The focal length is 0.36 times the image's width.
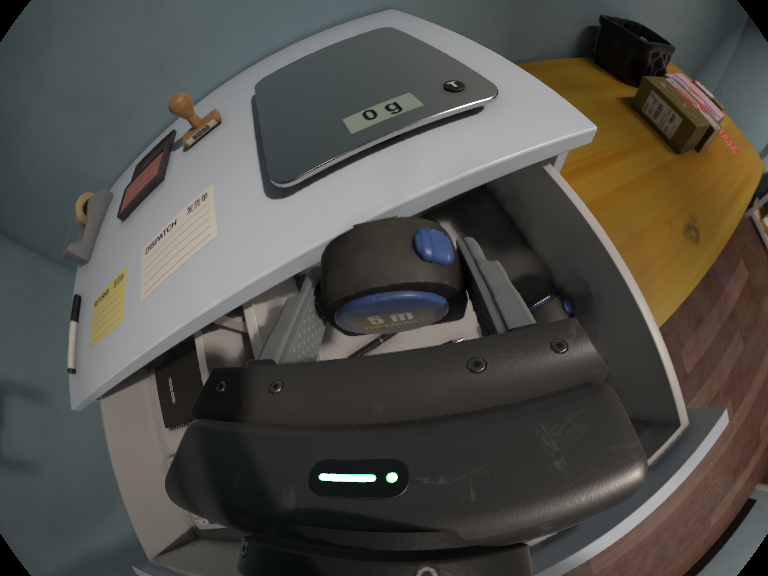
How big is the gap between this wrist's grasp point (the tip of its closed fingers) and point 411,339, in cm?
18.7

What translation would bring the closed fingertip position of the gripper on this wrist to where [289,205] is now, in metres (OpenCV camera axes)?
(-0.076, -0.050, 0.040)

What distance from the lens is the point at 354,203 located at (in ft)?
0.59

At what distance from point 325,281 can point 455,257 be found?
5.8 centimetres

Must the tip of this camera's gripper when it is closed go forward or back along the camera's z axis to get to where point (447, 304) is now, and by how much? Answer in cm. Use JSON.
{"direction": "back", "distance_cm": 3.3}

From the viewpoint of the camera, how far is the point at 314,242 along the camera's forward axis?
0.578 feet

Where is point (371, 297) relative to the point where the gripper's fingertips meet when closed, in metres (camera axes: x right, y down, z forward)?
(-0.010, 0.015, -0.048)

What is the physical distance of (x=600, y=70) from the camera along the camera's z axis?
1.425ft

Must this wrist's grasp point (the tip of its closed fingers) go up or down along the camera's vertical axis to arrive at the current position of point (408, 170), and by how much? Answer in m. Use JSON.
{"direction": "up", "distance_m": 0.070}

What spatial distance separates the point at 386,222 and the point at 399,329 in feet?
0.20

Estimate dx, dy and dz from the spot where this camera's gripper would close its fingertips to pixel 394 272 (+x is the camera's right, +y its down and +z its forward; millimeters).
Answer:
(-1, 6, -52)

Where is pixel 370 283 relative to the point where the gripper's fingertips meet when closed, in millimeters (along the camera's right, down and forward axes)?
(-10, 10, -51)

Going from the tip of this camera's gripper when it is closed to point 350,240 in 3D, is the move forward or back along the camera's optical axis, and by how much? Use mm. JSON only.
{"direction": "back", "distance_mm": 40}

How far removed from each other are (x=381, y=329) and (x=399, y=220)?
0.192 feet

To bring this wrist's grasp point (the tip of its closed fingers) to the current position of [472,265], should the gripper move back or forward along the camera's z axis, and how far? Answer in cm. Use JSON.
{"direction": "back", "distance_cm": 3.6}

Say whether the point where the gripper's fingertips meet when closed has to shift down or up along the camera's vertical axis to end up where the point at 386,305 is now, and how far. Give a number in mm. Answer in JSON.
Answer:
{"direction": "down", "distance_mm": 19}

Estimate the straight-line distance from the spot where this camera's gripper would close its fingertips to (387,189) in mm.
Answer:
60

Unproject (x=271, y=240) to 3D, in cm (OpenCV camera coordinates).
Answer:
(-8.1, -3.4, 18.5)

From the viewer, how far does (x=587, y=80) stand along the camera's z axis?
42.6 centimetres

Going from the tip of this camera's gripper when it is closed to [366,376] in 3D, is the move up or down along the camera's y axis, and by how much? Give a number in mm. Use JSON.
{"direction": "down", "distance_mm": 33}
